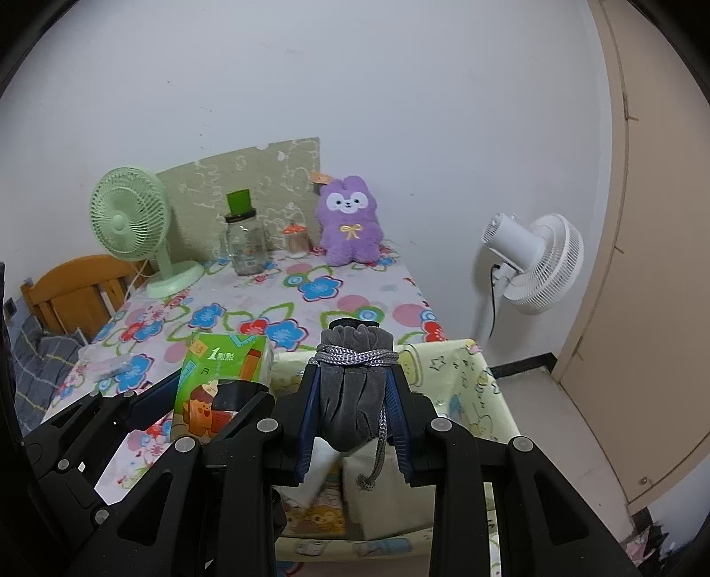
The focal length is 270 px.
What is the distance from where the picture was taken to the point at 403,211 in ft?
2.261

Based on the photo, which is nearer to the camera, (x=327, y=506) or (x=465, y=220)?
(x=327, y=506)

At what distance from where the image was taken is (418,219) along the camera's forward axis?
0.704 metres

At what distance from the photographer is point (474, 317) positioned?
0.903 m

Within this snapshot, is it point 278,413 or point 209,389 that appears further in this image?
point 209,389

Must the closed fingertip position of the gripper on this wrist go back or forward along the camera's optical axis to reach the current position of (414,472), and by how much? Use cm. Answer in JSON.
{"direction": "back", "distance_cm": 6.5}

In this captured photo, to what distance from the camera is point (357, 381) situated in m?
0.111

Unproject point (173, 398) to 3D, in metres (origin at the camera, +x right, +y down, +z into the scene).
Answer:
(-0.104, 0.054, 0.126)

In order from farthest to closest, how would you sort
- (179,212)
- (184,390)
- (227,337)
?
1. (179,212)
2. (227,337)
3. (184,390)

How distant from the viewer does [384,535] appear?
142 millimetres

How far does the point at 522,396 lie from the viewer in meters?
1.047

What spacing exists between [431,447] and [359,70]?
0.728 meters

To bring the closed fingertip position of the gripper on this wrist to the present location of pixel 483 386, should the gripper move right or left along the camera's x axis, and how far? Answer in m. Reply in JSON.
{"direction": "right", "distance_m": 0.097}

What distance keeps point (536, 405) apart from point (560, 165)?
100.4 centimetres

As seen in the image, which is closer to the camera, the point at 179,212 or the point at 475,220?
the point at 179,212

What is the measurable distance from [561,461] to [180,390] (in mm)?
1261

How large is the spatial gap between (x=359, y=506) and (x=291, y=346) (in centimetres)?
24.8

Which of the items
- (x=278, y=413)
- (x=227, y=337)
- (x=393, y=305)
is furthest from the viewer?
(x=393, y=305)

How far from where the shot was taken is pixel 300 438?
75 mm

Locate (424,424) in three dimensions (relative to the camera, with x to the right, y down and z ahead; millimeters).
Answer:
(23, 39, 80)

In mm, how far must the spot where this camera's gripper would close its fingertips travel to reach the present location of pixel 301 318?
314

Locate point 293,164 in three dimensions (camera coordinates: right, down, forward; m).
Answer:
(-0.146, -0.342, 0.598)

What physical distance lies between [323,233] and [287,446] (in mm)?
556

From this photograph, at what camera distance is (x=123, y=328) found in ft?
1.436

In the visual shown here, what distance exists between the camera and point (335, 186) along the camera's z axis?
600mm

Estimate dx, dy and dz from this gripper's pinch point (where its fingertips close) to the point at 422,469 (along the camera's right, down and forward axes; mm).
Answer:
(18, 9, -66)

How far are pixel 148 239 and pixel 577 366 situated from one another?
5.215ft
